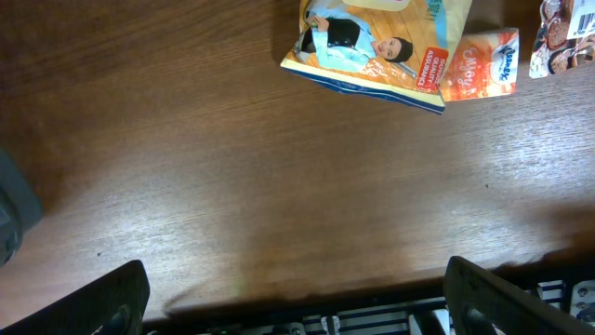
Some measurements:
Prompt: Compute the distance along the gripper's forward axis from the finger tips to the snack packet located at x=375, y=47. Give it in cm.
Response: About 16.2 cm

Prompt: Please tell me how far I should go up or down in the end effector's frame to center on the snack packet located at x=375, y=47. Give it in cm.
Response: Up: 5.5 cm

Prompt: Is the snack packet located at x=375, y=47 positioned to the left or right of the gripper in this frame?
Response: Right

